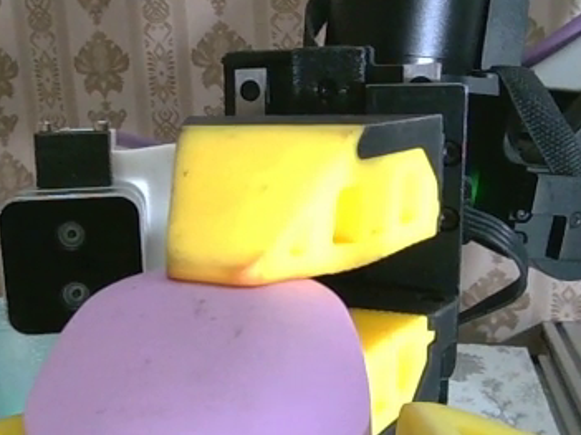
> Camera distance of the case at x=204, y=419?
The depth is 6.8 centimetres.
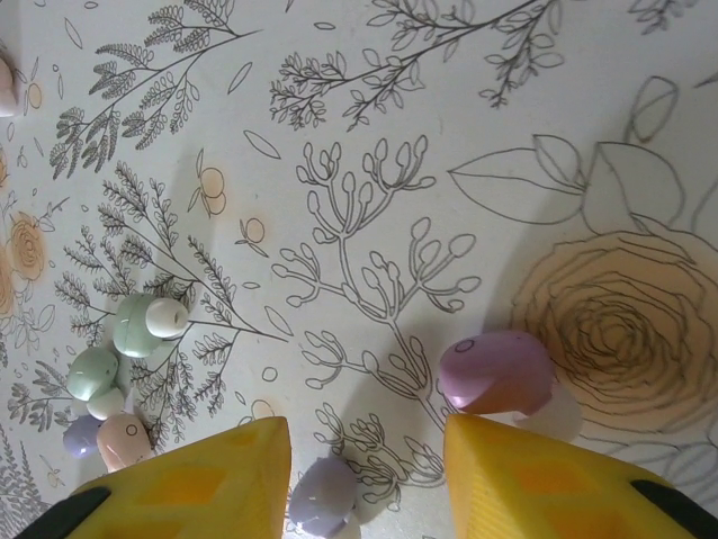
> Camera distance of the small greyish-lilac earbud at x=325, y=495?
The depth is 10.9 centimetres.
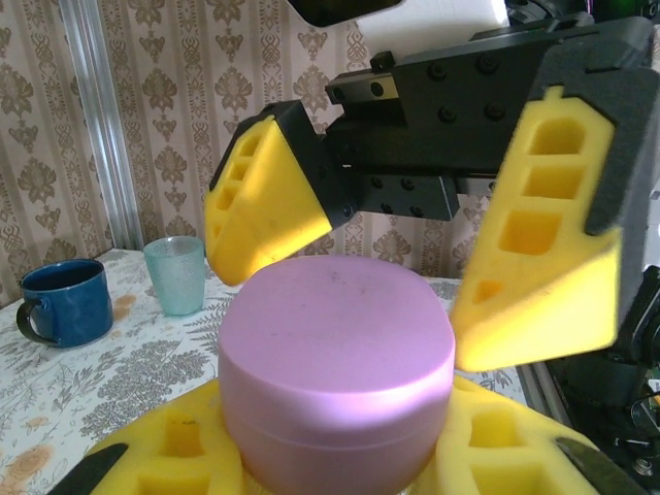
> Camera distance of pixel x=571, y=386?
The depth is 40.4 centimetres.
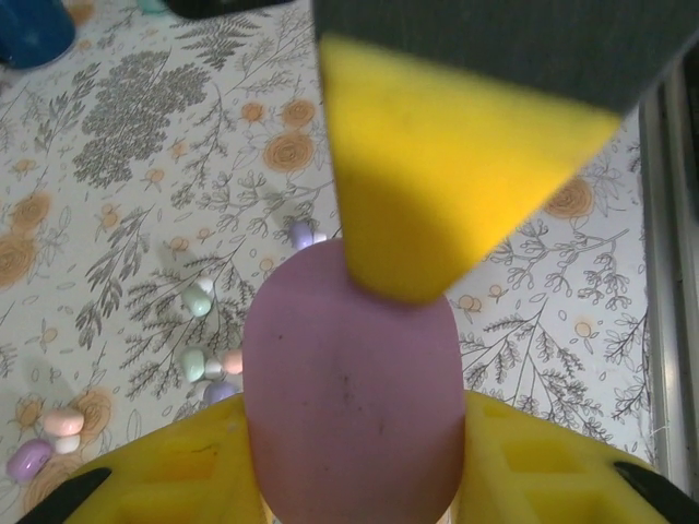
> Camera distance of the closed lilac case at x=350, y=382?
The depth is 7.0 centimetres.
